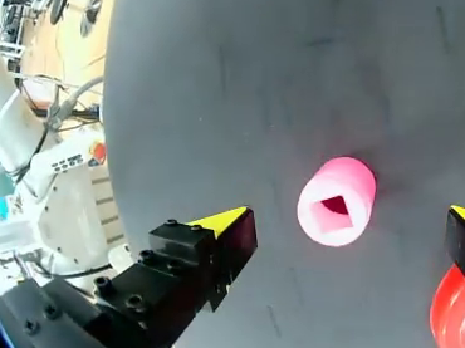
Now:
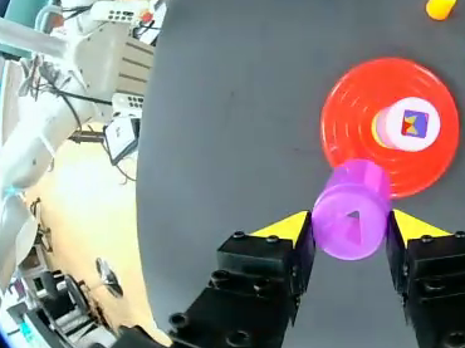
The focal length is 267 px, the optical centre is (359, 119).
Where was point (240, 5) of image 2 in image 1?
[200, 162]
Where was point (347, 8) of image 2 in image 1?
[425, 133]
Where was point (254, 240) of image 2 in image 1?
on the gripper
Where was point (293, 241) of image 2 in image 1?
on the gripper
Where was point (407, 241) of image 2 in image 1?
on the gripper
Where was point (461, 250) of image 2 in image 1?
on the gripper
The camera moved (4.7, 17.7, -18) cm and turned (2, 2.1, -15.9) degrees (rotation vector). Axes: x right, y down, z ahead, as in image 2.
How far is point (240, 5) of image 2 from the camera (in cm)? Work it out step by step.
Same point in image 1: (200, 162)
Lens distortion: too large to triangulate
Estimated depth ≈ 35.1 cm
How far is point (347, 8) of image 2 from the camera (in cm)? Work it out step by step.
Same point in image 1: (425, 133)
Lens distortion: too large to triangulate
Estimated depth ≈ 34.3 cm
